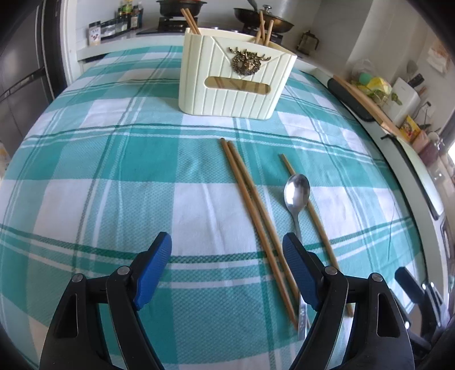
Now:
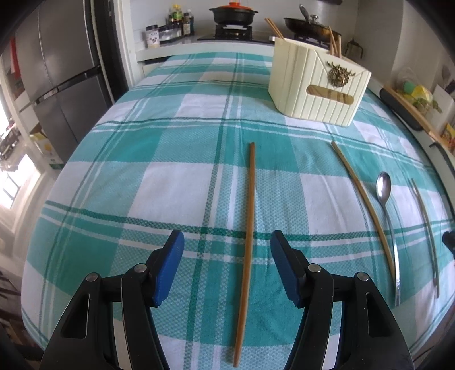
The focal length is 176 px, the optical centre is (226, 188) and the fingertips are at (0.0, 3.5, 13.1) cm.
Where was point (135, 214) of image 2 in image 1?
[37, 231]
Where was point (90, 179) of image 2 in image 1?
[14, 198]
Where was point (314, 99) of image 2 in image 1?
[216, 92]
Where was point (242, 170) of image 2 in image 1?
[115, 184]
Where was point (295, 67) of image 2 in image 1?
[190, 57]
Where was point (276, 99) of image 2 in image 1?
[179, 96]
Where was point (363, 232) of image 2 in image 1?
[250, 254]
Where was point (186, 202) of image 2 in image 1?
[67, 219]
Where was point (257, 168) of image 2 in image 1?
[130, 180]
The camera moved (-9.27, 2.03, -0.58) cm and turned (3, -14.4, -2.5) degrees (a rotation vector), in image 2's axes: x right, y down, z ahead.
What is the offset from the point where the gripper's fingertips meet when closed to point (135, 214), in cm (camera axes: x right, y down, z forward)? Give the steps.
Same point in image 1: (37, 231)
Lens distortion: too large to triangulate
Estimated depth ≈ 15.6 cm
Right of the camera ≈ -8.9 cm
Down from the camera ≈ 2.6 cm
Offset = (right, down, depth) - fingertips = (-8.9, 2.6, 15.6) - (0.0, 3.5, 13.1) = (-8.9, -0.9, 2.5) cm
Would closing now pinch that exact spot? no
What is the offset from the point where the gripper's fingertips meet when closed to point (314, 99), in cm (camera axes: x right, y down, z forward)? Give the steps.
Same point in image 1: (216, 92)
Lens distortion: too large to triangulate
Estimated depth ≈ 23.0 cm
Right of the camera ≈ 14.1 cm
Down from the camera ≈ -14.2 cm
Offset = (right, down, depth) - fingertips = (14.1, -14.2, 23.0) - (0.0, 3.5, 13.1) = (14.1, -17.7, 9.9) cm
Would closing now pinch that exact spot? no
